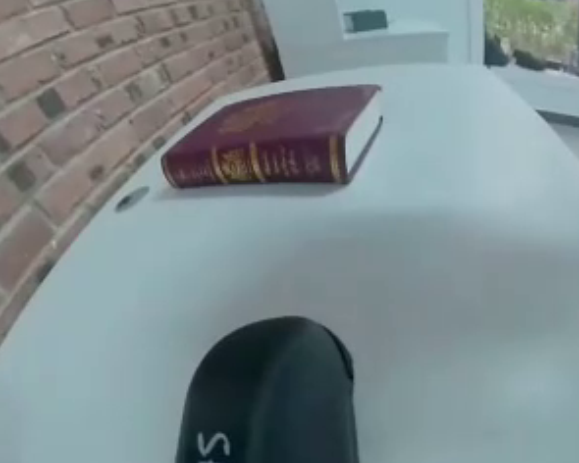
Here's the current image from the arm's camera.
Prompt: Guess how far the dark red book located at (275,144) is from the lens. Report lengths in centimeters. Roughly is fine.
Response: I'd estimate 28 centimetres.

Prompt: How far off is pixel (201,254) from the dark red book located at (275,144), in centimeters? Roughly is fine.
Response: 12 centimetres or so.

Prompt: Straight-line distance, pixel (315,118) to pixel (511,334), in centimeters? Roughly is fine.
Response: It comes to 24 centimetres.

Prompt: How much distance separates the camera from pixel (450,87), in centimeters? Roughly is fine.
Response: Estimated at 45 centimetres.

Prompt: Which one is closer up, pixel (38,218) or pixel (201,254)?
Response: Pixel (201,254) is nearer the lens.

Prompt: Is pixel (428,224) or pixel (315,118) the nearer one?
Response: Pixel (428,224) is closest.

